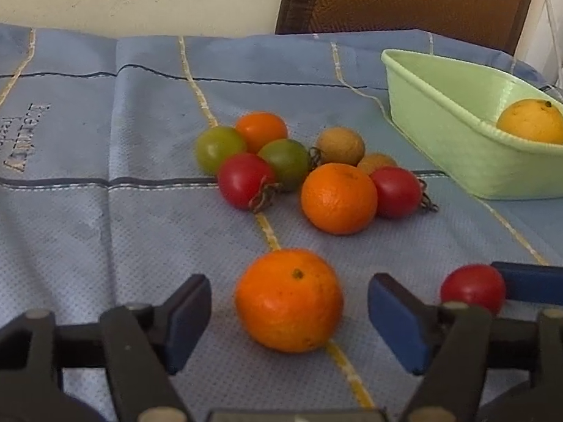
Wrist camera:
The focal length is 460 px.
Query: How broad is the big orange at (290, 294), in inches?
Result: 1.3 inches.
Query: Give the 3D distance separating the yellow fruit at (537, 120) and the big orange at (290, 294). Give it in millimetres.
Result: 269 millimetres.
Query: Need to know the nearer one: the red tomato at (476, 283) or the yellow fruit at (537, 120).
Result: The red tomato.
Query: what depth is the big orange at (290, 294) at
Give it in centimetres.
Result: 13.7 centimetres.
